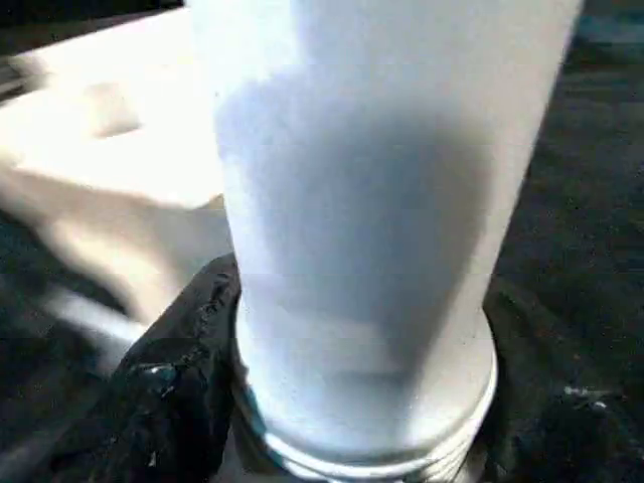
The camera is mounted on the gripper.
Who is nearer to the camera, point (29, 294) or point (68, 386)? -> Point (68, 386) is closer.
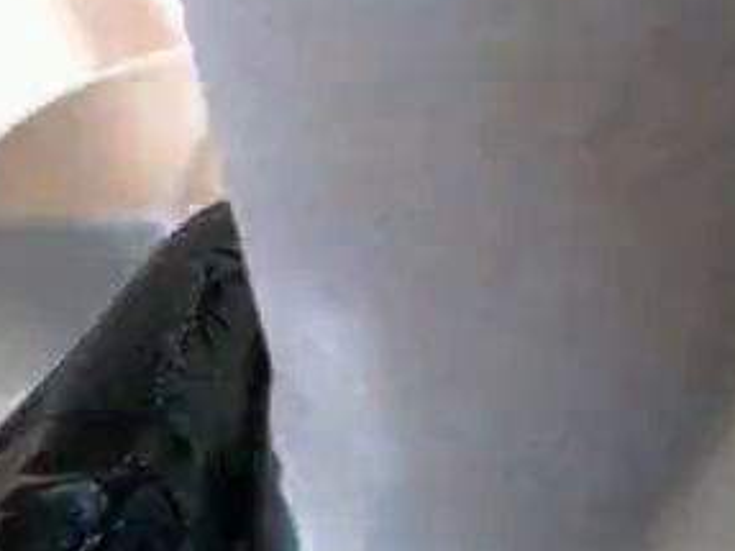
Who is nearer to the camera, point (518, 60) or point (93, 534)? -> Point (518, 60) is closer.
